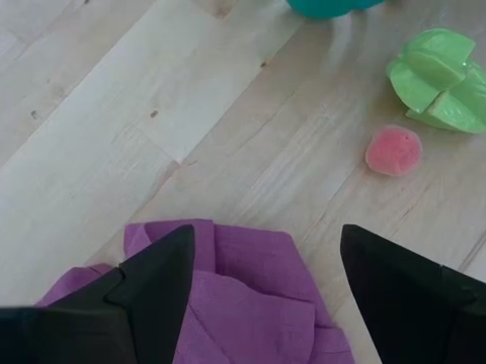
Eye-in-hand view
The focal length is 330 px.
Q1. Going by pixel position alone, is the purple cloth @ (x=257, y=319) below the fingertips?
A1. Yes.

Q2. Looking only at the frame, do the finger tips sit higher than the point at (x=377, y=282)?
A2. Yes.

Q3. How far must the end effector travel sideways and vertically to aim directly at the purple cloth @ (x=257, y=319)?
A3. The planar move that aligns the end effector with the purple cloth @ (x=257, y=319) is 2 millimetres left and 68 millimetres down.

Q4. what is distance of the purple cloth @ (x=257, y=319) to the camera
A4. Looking through the camera, the purple cloth @ (x=257, y=319) is about 170 millimetres away.

